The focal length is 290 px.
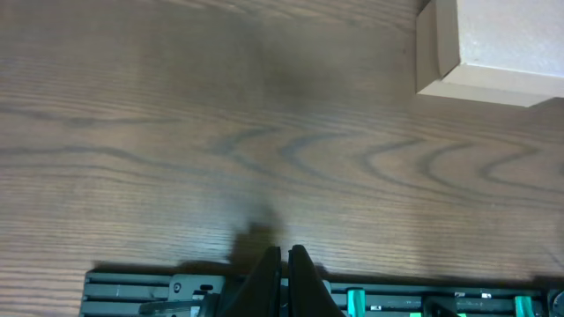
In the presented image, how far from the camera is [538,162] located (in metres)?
0.442

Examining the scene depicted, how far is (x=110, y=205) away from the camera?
1.249ft

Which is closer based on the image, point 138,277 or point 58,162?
point 138,277

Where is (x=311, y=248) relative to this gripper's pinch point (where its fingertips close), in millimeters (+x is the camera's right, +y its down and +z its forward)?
(39, 90, 298)

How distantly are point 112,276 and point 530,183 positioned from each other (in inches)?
24.03

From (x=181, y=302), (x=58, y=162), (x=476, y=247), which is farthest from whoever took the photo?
(x=476, y=247)

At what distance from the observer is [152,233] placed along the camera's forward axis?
37.9 centimetres

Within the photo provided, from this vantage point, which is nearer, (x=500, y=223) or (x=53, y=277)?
(x=53, y=277)

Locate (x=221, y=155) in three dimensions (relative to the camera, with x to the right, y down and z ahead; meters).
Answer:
(-0.088, -0.005, 0.404)

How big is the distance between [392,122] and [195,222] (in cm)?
32.1

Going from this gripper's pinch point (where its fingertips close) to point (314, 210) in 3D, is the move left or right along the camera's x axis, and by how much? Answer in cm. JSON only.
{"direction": "right", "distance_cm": 4.3}

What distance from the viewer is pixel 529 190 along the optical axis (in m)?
0.433

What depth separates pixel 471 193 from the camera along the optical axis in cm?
42.5

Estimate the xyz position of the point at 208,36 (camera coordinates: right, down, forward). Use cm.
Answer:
(-11.5, -18.7, 43.5)

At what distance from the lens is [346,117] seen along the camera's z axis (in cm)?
42.9

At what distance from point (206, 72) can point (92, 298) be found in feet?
1.088

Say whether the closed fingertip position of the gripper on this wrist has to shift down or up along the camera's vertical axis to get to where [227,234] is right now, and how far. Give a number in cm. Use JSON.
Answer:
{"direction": "down", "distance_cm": 6.9}

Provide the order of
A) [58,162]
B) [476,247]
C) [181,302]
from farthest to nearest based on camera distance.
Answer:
[476,247] → [58,162] → [181,302]

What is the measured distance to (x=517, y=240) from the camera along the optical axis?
41.9 centimetres

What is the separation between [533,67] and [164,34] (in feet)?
1.645

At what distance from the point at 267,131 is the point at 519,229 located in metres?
0.402

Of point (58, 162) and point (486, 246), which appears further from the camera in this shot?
point (486, 246)

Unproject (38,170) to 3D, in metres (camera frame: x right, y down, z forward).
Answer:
(-0.331, 0.016, 0.381)

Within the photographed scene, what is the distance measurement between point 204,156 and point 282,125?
0.119m

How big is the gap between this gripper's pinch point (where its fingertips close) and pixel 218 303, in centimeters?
30.2

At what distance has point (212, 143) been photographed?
40.6 cm

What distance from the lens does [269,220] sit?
1.295 ft
